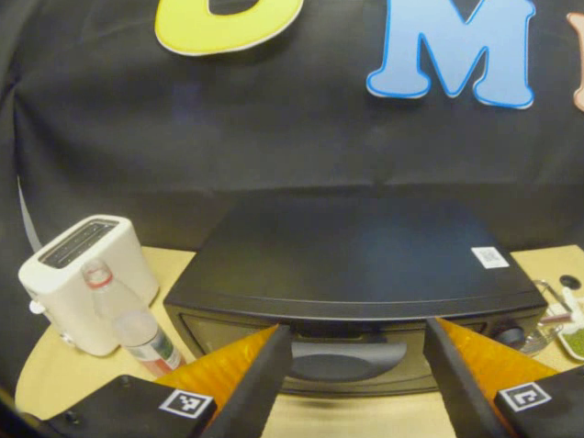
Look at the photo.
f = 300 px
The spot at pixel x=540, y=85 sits 376 millimetres from the camera.
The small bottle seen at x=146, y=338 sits 268 millimetres from the camera.
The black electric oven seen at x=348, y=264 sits 270 millimetres from the camera.
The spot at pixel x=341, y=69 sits 439 millimetres from the camera.
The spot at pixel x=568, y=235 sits 524 millimetres from the camera.
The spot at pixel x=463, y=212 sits 355 millimetres from the camera.
